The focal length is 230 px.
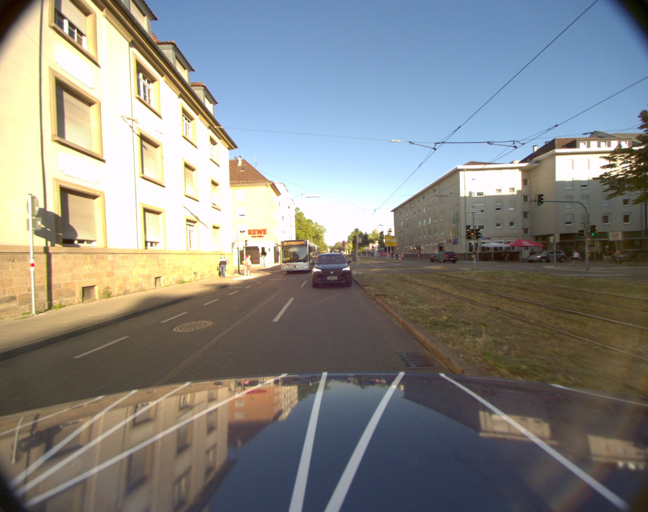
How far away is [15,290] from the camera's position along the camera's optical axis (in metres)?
6.01

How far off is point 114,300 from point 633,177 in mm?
19672

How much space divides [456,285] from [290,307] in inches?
278

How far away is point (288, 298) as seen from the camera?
887cm

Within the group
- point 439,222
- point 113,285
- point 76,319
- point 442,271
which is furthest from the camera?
point 439,222

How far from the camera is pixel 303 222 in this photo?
79059 mm

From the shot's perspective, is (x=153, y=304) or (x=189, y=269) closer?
(x=153, y=304)

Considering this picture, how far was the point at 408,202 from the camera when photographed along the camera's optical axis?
194 ft

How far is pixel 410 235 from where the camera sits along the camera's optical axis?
192ft

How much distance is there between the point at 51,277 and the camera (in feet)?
22.3

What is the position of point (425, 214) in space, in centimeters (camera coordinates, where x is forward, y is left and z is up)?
(4964, -2179, 962)

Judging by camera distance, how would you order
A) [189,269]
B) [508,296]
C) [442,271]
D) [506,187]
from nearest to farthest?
[508,296], [189,269], [442,271], [506,187]

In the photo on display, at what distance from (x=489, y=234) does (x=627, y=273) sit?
24.7 meters

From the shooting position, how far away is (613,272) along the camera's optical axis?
45.9ft

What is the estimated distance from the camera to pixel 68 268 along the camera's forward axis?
7251 millimetres

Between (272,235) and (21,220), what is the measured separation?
100 feet

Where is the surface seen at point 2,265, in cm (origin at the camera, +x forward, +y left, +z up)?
(575, 817, -17)

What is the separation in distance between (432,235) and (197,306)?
47.1 metres

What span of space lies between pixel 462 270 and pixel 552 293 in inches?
341

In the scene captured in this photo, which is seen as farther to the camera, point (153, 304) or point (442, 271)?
point (442, 271)

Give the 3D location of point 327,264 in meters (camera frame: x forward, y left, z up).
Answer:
(11.91, -0.11, -0.31)

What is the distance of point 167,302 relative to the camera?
8.51 m

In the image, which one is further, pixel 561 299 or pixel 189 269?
pixel 189 269
